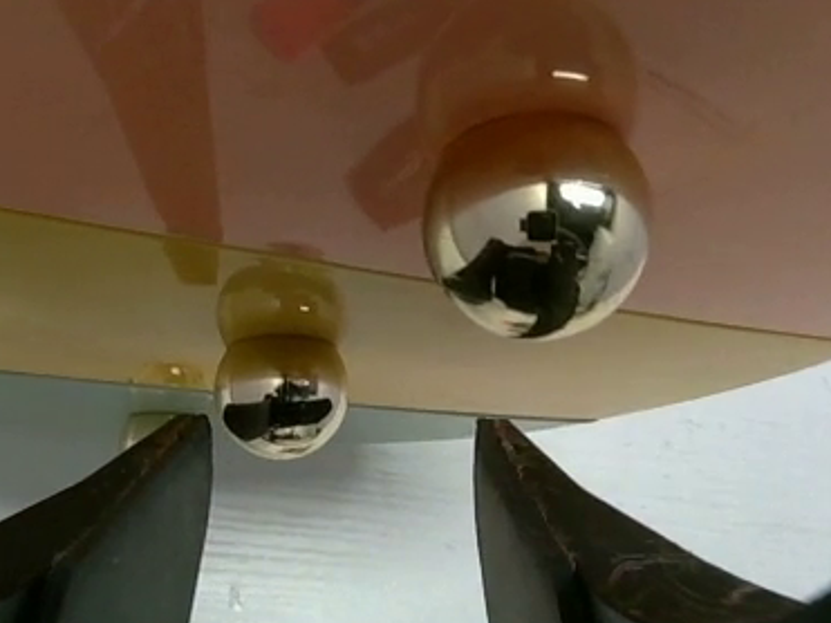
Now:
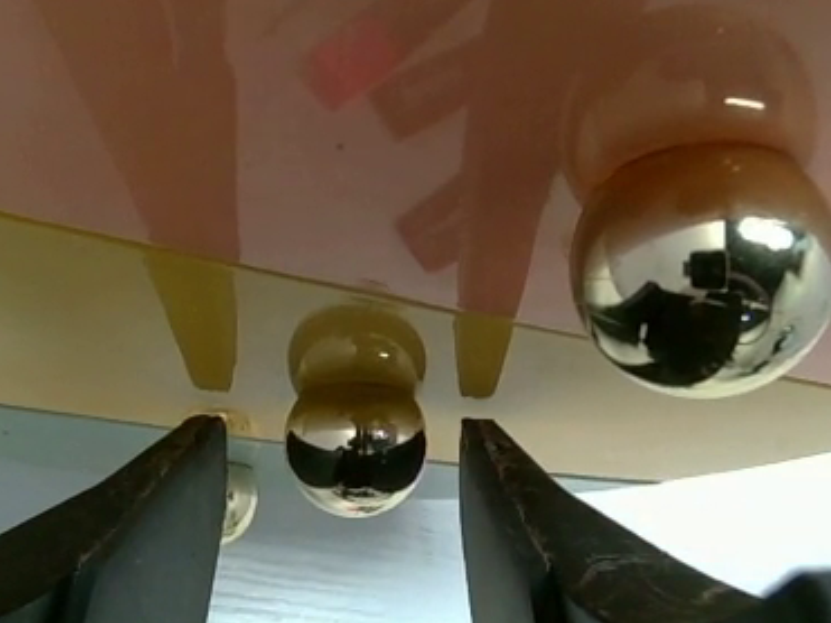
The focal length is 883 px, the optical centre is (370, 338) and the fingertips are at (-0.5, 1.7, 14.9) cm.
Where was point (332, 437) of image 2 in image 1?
[259, 386]
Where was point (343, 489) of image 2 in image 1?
[271, 434]
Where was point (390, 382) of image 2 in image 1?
[312, 333]
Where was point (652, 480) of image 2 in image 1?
[588, 418]
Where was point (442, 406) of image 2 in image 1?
[362, 356]
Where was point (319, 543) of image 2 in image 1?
[279, 489]
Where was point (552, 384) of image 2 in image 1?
[456, 331]
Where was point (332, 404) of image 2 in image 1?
[258, 355]
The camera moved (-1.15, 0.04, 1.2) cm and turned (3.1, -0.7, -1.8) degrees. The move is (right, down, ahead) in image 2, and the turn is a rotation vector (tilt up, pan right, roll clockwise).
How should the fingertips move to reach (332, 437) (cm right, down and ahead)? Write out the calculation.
Same point in image 1: (259, 386)
Lens distortion: small
Corrected for the turn = (259, 386) rotated by (-3.1, 0.7, 1.8) degrees = (267, 431)
Shift in x = 267 - 332 = -65 px
Pixels from centre = 267 - 370 = -103 px
Depth = (focal length * move right - pixels from centre * move ahead) / shift = (883 * (-1.15) - (-103) * 1.2) / (-65) = (-1015.45 - (-123.6)) / (-65) = -891.85 / (-65) = 13.7 cm
Right of the camera = (x - centre x) * depth / focal length = (332 - 370) * 13.7 / 883 = -0.6 cm
Down from the camera = (y - centre y) * depth / focal length = (437 - 338) * 13.7 / 883 = 1.5 cm
Offset = (right, down, depth) - fingertips = (-0.6, 1.5, 13.7) - (-0.5, 1.7, 14.9) = (-0.1, -0.2, -1.2) cm
Between the fingers? yes
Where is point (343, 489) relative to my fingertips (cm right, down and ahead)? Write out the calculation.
Same point in image 1: (271, 434)
Lens distortion: small
Corrected for the turn = (271, 434) rotated by (-3.1, 0.7, 1.8) degrees = (277, 479)
Shift in x = 277 - 343 = -66 px
Pixels from centre = 277 - 370 = -93 px
Depth = (focal length * move right - pixels from centre * move ahead) / shift = (883 * (-1.15) - (-93) * 1.2) / (-66) = (-1015.45 - (-111.6)) / (-66) = -903.85 / (-66) = 13.7 cm
Right of the camera = (x - centre x) * depth / focal length = (343 - 370) * 13.7 / 883 = -0.4 cm
Down from the camera = (y - centre y) * depth / focal length = (489 - 338) * 13.7 / 883 = 2.3 cm
Offset = (right, down, depth) - fingertips = (-0.4, 2.3, 13.7) - (-0.5, 1.7, 14.9) = (0.1, 0.6, -1.2) cm
Between the fingers? yes
